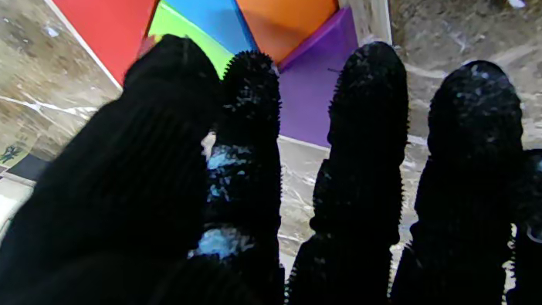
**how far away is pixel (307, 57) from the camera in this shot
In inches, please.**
about 5.5 in

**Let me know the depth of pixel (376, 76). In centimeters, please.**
about 10.3 cm

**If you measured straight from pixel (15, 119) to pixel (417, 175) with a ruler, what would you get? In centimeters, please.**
about 43.7 cm

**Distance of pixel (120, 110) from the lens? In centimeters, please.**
about 7.2 cm

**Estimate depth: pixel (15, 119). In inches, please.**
about 18.4 in

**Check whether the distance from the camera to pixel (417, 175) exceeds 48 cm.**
no

